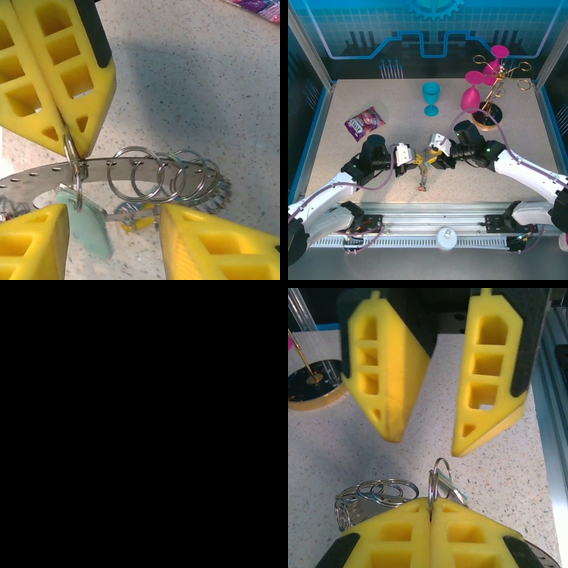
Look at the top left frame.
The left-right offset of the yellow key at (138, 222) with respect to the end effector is 2.6cm right.
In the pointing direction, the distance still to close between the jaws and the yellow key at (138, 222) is 12.3cm.
